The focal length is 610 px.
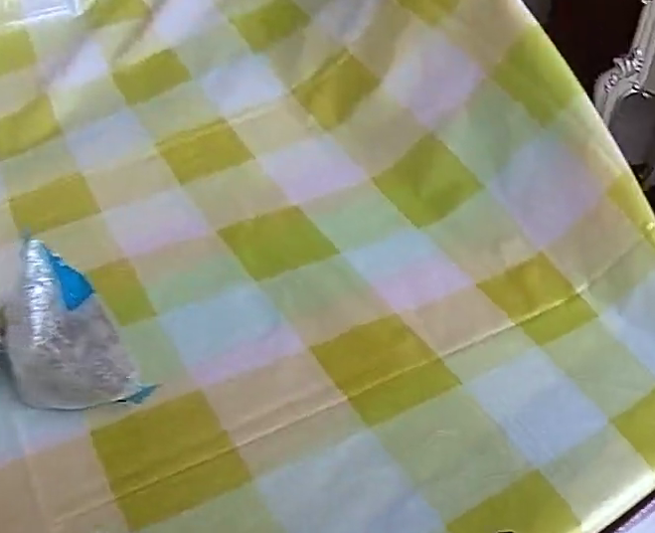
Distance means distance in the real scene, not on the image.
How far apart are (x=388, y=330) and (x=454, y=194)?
0.126 m

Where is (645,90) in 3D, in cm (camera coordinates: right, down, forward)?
(77.3, -46.6, 133.0)

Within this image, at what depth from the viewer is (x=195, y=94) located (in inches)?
18.39

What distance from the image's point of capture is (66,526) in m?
0.211

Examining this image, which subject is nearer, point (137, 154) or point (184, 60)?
point (137, 154)

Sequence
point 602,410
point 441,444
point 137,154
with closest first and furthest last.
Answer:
point 441,444
point 602,410
point 137,154

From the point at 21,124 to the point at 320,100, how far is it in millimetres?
240

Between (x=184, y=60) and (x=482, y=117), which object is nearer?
(x=482, y=117)

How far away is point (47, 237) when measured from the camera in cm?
35.7

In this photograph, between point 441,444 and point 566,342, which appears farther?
point 566,342

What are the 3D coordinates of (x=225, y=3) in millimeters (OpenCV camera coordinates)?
(-89, -246, 523)

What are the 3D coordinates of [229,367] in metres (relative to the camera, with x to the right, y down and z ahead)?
(-0.047, 0.047, 0.285)

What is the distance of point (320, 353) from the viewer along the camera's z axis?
0.297 meters

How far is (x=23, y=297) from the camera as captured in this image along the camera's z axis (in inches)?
8.85

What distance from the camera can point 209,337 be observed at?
299 millimetres

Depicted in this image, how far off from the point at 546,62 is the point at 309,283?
21.4 cm

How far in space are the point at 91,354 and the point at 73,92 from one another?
32.1 cm

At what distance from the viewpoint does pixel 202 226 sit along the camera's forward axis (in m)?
0.372

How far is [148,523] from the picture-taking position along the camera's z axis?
0.712ft

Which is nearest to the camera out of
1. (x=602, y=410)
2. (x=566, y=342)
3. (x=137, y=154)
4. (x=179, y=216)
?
(x=602, y=410)

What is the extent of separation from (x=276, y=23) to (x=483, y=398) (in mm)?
371

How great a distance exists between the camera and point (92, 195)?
39.3 cm

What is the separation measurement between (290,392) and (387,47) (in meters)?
0.280
